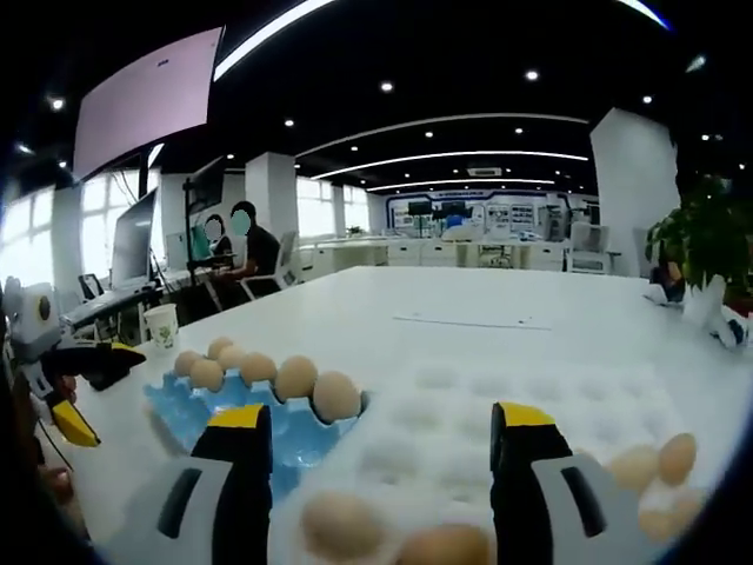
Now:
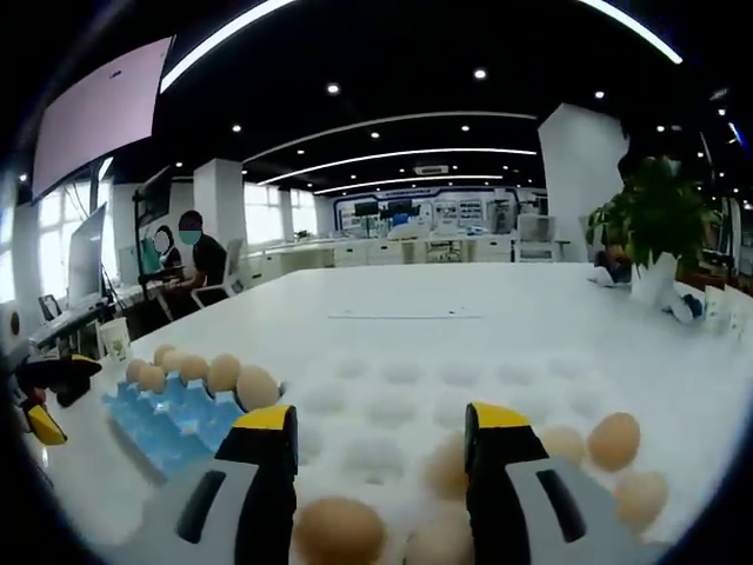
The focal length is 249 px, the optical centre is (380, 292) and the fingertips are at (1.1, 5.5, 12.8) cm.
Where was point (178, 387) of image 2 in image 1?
[239, 388]
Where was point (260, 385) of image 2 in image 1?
[339, 392]
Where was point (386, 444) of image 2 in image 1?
[480, 459]
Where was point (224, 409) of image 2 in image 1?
[297, 416]
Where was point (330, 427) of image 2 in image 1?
[420, 442]
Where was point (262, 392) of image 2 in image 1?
[343, 400]
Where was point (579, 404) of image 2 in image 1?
[647, 423]
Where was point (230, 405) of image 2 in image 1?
[304, 413]
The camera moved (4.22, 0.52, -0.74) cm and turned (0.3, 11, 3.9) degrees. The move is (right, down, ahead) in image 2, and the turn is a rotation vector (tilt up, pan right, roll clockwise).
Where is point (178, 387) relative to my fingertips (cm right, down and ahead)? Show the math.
Same point in image 1: (239, 388)
Lens distortion: too large to triangulate
Depth by eye ~ 18.4 cm
Right of the camera ~ -21.6 cm
Down from the camera ~ 10.2 cm
Offset = (right, down, depth) - fingertips = (-21.6, 10.2, 18.4) - (1.1, 5.5, 12.8) = (-22.7, 4.7, 5.6) cm
Between the fingers? no
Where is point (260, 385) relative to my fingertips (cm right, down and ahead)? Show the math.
Same point in image 1: (339, 392)
Lens distortion: too large to triangulate
Depth by eye ~ 18.4 cm
Right of the camera ~ -10.2 cm
Down from the camera ~ 8.0 cm
Offset = (right, down, depth) - fingertips = (-10.2, 8.0, 18.4) - (1.1, 5.5, 12.8) = (-11.3, 2.5, 5.6) cm
Between the fingers? no
